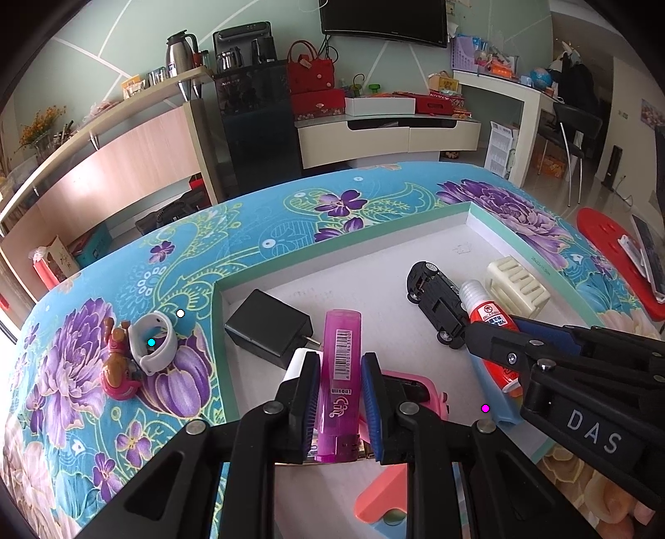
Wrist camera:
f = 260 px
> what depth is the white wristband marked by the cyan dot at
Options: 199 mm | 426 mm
199 mm
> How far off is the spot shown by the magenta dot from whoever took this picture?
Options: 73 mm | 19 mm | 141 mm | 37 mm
141 mm
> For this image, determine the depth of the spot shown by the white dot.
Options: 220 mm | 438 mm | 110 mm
220 mm
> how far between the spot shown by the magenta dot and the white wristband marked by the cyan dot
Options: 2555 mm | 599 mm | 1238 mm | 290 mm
290 mm
